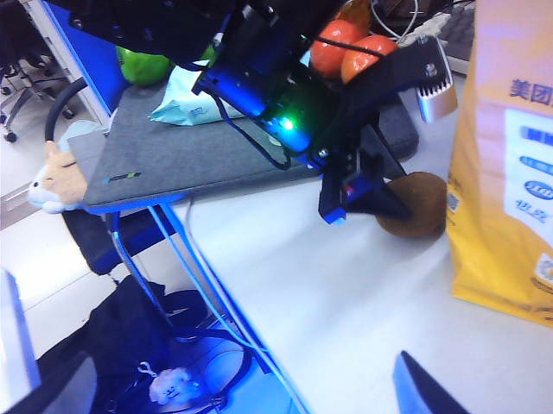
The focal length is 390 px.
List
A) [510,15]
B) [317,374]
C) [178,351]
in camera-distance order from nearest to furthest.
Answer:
[510,15] → [317,374] → [178,351]

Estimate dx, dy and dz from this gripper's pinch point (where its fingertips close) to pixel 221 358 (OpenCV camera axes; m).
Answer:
(-0.162, 0.401, 1.034)

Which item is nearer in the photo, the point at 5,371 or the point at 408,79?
the point at 408,79

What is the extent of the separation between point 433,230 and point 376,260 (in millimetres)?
62

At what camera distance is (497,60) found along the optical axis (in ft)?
0.542

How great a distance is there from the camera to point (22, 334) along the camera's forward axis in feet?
1.378

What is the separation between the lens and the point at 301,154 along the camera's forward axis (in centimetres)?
30.1

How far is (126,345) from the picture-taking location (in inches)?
40.14

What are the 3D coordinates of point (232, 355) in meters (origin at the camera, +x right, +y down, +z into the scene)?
(-0.139, 0.431, 1.130)

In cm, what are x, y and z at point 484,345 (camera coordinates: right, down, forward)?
(15.1, 10.4, 29.4)

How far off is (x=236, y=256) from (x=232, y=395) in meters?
0.803

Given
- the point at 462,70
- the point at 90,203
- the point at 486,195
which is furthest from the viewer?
the point at 462,70

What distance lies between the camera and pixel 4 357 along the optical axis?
0.387 m

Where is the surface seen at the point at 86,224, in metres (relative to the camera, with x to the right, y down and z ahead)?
(-0.508, 0.050, 1.031)

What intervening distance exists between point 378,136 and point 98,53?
19.85 inches

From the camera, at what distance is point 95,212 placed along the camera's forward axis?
1.613 feet

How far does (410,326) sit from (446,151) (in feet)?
0.745

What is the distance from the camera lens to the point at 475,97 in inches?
7.44

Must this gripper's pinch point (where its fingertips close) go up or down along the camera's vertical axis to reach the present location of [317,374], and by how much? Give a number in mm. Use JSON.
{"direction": "down", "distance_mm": 93}

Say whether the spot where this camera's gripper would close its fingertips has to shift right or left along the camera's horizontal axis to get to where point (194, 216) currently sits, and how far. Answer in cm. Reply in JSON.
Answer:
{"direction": "left", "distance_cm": 9.3}

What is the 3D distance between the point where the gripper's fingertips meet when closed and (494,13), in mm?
155

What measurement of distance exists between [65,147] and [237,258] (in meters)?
0.903

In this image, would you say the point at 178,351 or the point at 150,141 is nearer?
the point at 150,141

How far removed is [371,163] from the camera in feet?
0.918

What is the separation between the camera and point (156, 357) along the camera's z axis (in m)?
1.026

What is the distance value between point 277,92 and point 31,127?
116.87 inches

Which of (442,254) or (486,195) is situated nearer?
(486,195)
